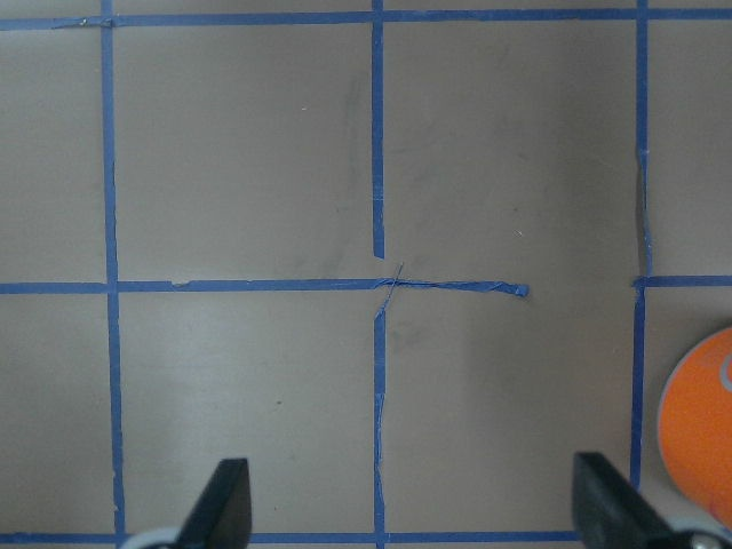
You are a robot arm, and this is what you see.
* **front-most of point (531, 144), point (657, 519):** Point (657, 519).
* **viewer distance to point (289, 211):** 484 mm.
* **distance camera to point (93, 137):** 480 mm.
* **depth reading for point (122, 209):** 484 mm.
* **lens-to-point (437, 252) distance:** 486 mm.
